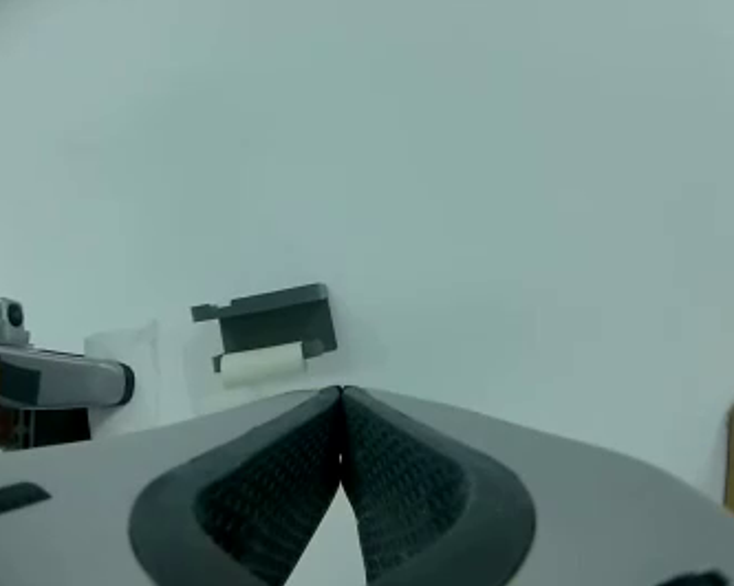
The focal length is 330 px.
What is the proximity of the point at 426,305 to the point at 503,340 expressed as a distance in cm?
13.1

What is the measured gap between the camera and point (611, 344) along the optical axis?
19.59 inches

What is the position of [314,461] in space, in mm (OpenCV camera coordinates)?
(-16, 53, 101)

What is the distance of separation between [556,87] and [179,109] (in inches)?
27.63

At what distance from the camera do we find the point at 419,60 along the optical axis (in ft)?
1.625

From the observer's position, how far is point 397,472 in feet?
0.286

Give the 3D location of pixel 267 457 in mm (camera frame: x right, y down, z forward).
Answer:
(-24, 42, 80)

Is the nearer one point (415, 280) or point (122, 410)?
point (122, 410)

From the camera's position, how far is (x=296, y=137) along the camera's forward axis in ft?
1.600

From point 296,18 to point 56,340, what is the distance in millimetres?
761

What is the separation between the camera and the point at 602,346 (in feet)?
1.630

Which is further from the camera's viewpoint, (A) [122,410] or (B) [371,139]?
(B) [371,139]

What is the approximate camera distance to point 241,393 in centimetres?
48.4

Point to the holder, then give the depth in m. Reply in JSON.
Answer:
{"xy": [270, 322], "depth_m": 0.481}

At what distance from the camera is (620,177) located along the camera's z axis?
0.502 meters

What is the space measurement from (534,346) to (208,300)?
50.5 centimetres

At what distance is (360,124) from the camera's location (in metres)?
0.491
